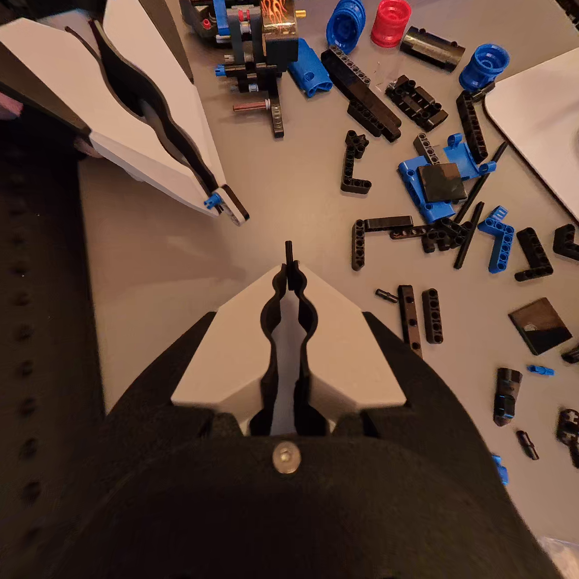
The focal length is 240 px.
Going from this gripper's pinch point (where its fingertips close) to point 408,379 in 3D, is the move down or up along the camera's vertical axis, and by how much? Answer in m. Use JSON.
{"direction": "down", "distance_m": 0.041}

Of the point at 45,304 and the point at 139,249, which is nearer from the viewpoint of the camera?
the point at 45,304

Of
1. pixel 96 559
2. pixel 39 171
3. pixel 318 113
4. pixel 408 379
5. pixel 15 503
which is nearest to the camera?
pixel 96 559

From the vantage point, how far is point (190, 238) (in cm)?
18.7

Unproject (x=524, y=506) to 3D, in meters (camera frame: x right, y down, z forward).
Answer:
(0.147, 0.136, 0.152)

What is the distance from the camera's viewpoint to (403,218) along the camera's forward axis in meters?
0.188

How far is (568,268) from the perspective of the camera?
191 mm

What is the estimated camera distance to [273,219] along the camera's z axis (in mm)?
193

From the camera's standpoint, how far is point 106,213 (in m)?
0.189

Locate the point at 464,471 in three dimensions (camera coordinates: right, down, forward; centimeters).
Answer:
(3.7, 3.8, 5.1)

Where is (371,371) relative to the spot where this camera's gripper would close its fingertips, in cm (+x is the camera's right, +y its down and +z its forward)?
(2.4, 3.9, -8.1)

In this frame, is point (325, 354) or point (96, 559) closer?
point (96, 559)

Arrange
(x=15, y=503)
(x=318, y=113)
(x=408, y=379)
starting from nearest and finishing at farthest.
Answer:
(x=408, y=379)
(x=15, y=503)
(x=318, y=113)

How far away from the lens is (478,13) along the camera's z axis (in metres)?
0.253

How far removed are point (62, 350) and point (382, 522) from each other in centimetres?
18.9

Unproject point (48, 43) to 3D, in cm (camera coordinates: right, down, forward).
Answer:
(-9.9, -10.1, 10.0)

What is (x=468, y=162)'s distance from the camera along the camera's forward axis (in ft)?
0.678

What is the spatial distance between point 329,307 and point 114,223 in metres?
0.185

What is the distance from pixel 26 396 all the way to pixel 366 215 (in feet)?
0.825

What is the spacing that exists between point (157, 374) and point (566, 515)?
254mm

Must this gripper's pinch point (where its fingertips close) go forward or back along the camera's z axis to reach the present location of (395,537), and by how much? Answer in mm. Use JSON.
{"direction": "back", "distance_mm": 113}

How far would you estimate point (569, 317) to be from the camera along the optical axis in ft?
0.595

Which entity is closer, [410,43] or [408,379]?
[408,379]

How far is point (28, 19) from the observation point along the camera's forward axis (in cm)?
10.0

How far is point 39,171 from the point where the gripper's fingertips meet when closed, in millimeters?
196

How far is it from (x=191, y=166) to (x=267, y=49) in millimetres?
116

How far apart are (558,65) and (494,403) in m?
0.324
